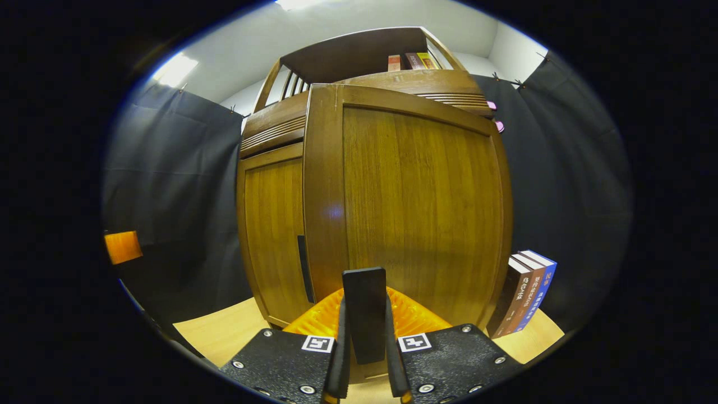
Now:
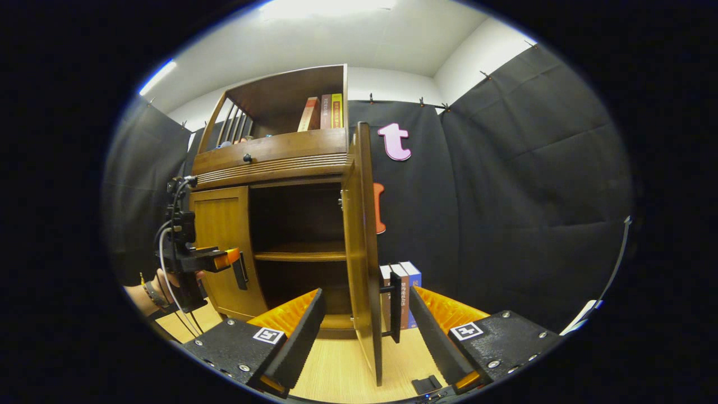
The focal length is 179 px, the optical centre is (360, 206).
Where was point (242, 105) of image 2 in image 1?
[302, 73]
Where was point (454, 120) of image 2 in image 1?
[533, 96]
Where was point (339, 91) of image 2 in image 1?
[423, 51]
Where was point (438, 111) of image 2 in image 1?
[515, 87]
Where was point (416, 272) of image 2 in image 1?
[550, 263]
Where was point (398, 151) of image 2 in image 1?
hidden
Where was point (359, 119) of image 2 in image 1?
hidden
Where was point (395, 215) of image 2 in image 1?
hidden
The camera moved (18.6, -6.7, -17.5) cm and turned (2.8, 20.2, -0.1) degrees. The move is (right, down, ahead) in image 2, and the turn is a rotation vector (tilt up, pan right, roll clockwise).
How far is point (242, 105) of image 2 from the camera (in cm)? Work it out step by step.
In image 1: (302, 73)
Lens distortion: too large to triangulate
Estimated depth ≈ 69.3 cm
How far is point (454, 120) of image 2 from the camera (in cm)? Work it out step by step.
In image 1: (533, 96)
Lens distortion: too large to triangulate
Estimated depth ≈ 102.8 cm
